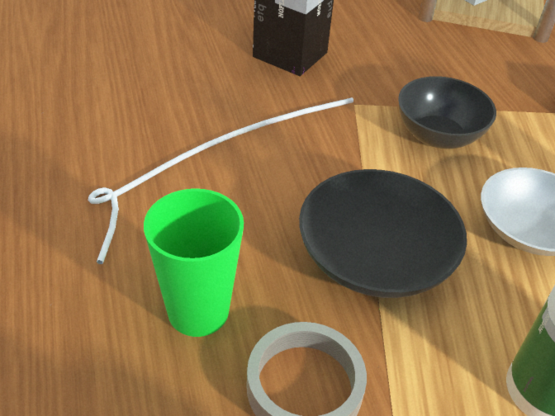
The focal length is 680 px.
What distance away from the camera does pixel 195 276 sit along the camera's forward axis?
1.670 feet

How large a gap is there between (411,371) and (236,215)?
0.20 metres

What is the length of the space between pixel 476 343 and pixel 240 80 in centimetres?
43.3

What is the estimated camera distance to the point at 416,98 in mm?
801

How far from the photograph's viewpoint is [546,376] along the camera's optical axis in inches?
20.06

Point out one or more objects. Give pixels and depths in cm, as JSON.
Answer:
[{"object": "bowl", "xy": [382, 233], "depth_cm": 67.2}, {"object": "cup", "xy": [195, 236], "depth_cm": 57.5}]

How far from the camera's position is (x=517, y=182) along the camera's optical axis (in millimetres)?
711

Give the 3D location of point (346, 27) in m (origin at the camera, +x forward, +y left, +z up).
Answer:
(0.947, -0.095, 0.249)

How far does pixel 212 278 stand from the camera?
1.700 feet

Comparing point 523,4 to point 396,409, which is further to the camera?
point 523,4

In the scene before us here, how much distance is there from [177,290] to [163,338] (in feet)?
0.24

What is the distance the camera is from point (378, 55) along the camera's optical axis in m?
0.90

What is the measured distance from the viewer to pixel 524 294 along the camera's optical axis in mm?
633

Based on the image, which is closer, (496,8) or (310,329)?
(310,329)

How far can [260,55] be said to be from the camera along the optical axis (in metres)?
0.88

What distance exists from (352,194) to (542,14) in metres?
0.45

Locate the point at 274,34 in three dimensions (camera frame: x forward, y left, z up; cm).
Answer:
(84.1, 0.4, 21.3)

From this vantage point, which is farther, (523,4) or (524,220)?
(523,4)
